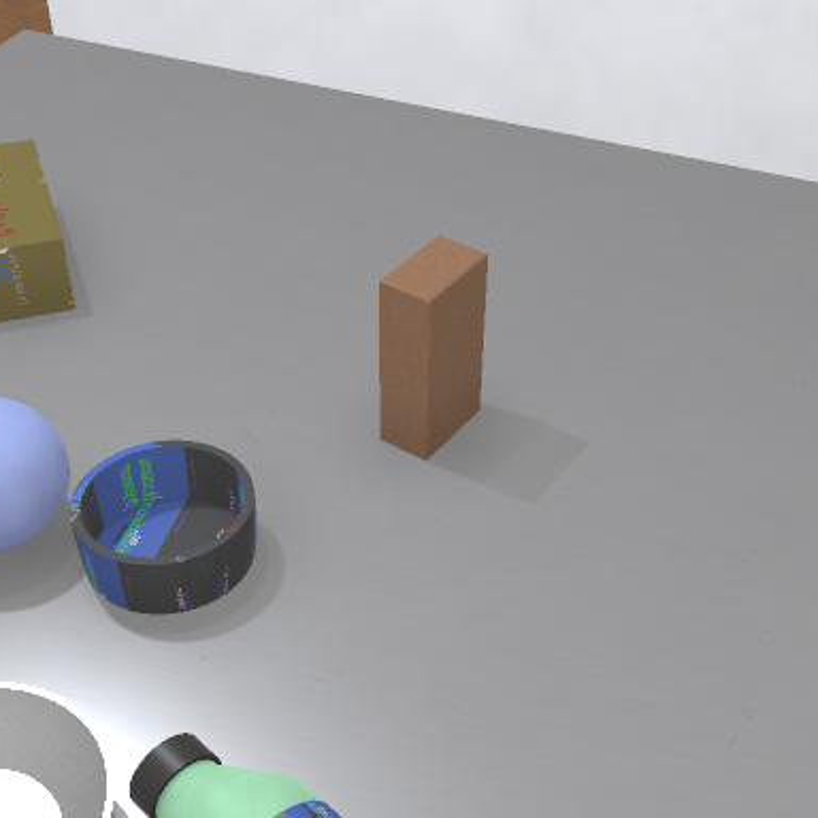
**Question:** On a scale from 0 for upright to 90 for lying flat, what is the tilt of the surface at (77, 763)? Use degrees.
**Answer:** 39°

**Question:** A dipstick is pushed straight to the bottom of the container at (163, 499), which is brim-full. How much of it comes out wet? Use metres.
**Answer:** 0.03 metres

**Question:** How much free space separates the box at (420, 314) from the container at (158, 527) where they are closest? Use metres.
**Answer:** 0.08 metres

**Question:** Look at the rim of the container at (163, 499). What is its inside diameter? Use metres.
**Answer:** 0.07 metres

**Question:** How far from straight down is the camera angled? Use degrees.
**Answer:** 50°

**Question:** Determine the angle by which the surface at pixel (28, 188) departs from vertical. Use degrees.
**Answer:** 90°

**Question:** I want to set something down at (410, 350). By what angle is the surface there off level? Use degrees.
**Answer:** 90°

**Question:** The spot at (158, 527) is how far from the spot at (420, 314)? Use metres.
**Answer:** 0.15 metres

